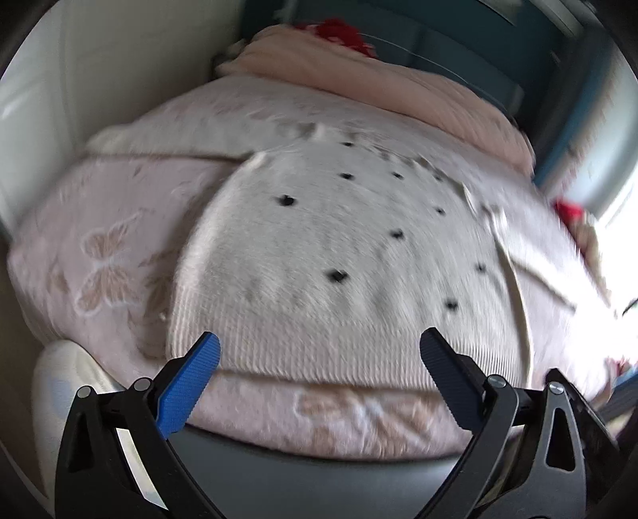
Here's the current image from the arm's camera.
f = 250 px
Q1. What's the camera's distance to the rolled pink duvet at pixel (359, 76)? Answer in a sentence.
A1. The range from the camera to the rolled pink duvet at pixel (359, 76) is 0.781 m.

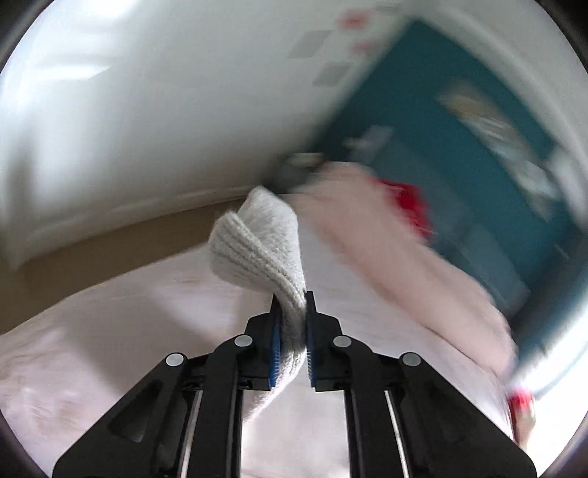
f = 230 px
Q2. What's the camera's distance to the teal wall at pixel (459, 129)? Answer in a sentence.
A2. The range from the camera to the teal wall at pixel (459, 129) is 1.277 m.

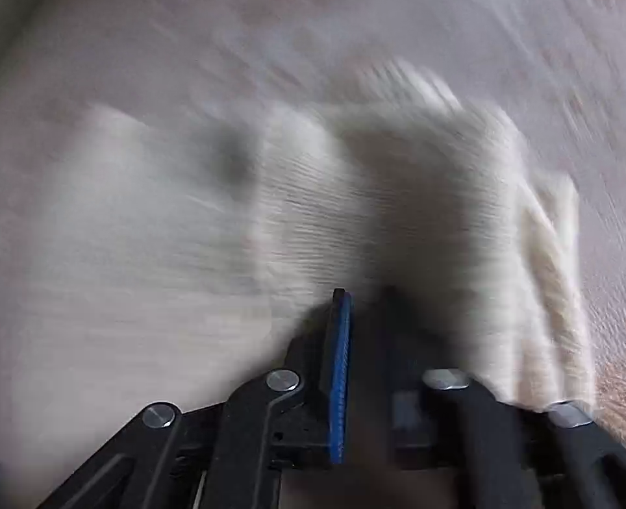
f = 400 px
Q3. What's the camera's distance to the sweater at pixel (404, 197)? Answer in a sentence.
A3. The range from the camera to the sweater at pixel (404, 197) is 0.140 m.

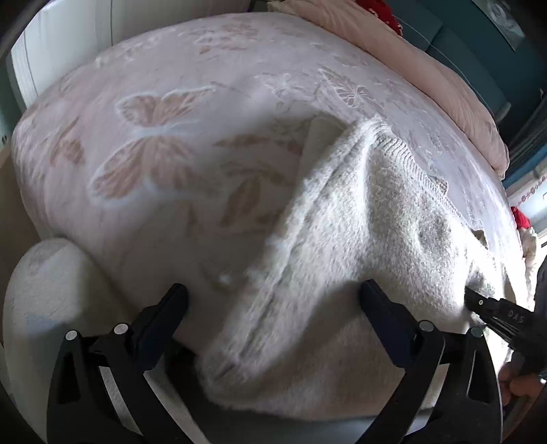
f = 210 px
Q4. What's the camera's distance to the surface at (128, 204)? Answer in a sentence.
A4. The range from the camera to the surface at (128, 204) is 0.108 m.

